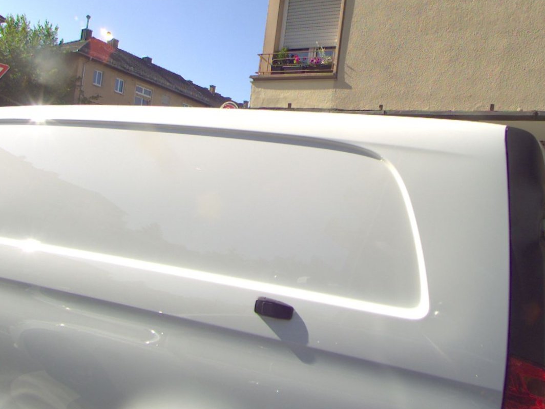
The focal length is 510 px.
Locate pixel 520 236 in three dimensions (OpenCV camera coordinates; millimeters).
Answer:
(654, 82, 1341)

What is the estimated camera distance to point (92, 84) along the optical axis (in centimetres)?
4378

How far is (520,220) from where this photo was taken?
45.5 inches

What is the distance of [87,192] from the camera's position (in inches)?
82.2

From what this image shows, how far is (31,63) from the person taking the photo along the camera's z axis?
33.8 meters

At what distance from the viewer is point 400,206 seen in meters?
1.26

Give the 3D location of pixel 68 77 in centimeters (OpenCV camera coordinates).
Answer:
(-1729, -1034, 4276)

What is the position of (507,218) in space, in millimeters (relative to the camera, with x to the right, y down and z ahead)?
(543, 32, 1172)

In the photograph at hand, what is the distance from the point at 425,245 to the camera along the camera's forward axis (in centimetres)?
145

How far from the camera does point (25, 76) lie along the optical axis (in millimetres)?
31009

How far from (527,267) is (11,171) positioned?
2177 mm

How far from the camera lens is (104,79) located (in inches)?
1760

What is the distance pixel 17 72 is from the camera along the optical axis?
2913 centimetres

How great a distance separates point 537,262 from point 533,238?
0.08m
